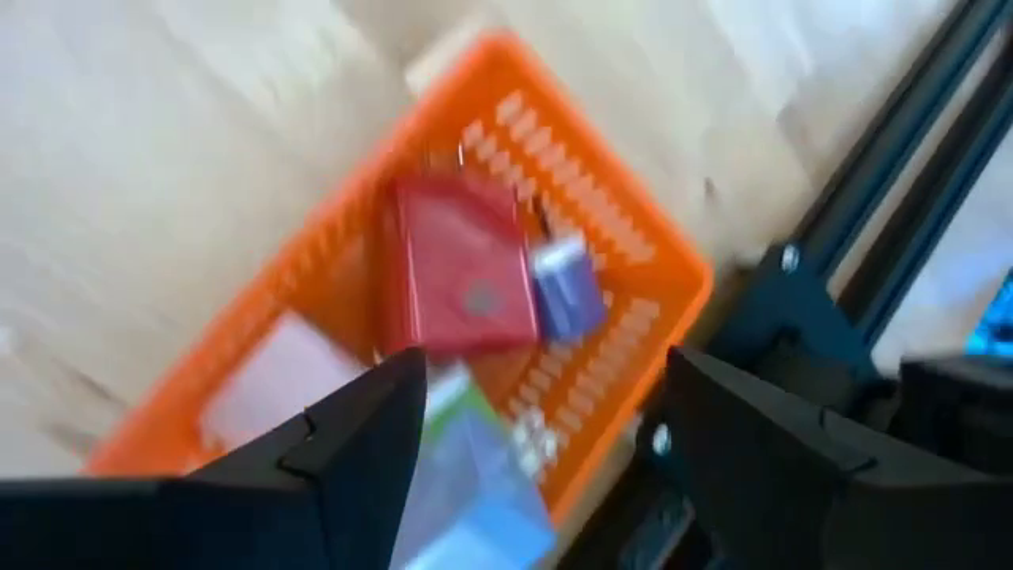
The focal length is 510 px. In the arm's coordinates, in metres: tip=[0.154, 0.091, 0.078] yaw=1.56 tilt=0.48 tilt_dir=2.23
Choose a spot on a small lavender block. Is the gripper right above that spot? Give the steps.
Small lavender block: at (565, 288)
Where the gripper would land: (480, 335)
Offset right in the picture ≈ 0.037 m
Offset up in the picture ≈ 0.012 m
Picture right, in the arm's axes = (cos(yaw), sin(yaw)) = (cos(1.56), sin(1.56)) = (0.011, 1.000)
Picture up, in the arm's axes = (-sin(yaw), cos(yaw)) = (-1.000, 0.011)
Move = offset right × picture right + offset up × picture up = 0.037 × (0.011, 1.000) + 0.012 × (-1.000, 0.011) = (-0.012, 0.037) m
New position = tip + move = (0.154, 0.091) + (-0.012, 0.037) = (0.142, 0.128) m
Length of the move = √((-0.012)² + 0.037²) = 0.039 m
Lined up (within 0.02 m)? 0.039 ≥ 0.02, so no
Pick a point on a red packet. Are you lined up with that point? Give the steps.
Red packet: at (461, 269)
Where the gripper would land: (480, 335)
Offset right in the picture ≈ -0.005 m
Offset up in the picture ≈ 0.020 m
Picture right, in the arm's axes = (cos(yaw), sin(yaw)) = (cos(1.56), sin(1.56)) = (0.011, 1.000)
Picture up, in the arm's axes = (-sin(yaw), cos(yaw)) = (-1.000, 0.011)
Move = offset right × picture right + offset up × picture up = -0.005 × (0.011, 1.000) + 0.020 × (-1.000, 0.011) = (-0.020, -0.005) m
New position = tip + move = (0.154, 0.091) + (-0.020, -0.005) = (0.134, 0.086) m
Length of the move = √((-0.020)² + (-0.005)²) = 0.021 m
Lined up (within 0.02 m)? 0.021 ≥ 0.02, so no
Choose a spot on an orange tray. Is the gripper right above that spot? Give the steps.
Orange tray: at (626, 238)
Where the gripper would land: (480, 335)
Offset right in the picture ≈ 0.060 m
Offset up in the picture ≈ 0.031 m
Picture right, in the arm's axes = (cos(yaw), sin(yaw)) = (cos(1.56), sin(1.56)) = (0.011, 1.000)
Picture up, in the arm's axes = (-sin(yaw), cos(yaw)) = (-1.000, 0.011)
Move = offset right × picture right + offset up × picture up = 0.060 × (0.011, 1.000) + 0.031 × (-1.000, 0.011) = (-0.030, 0.060) m
New position = tip + move = (0.154, 0.091) + (-0.030, 0.060) = (0.124, 0.151) m
Length of the move = √((-0.030)² + 0.060²) = 0.067 m
Lined up (within 0.02 m)? 0.067 ≥ 0.02, so no
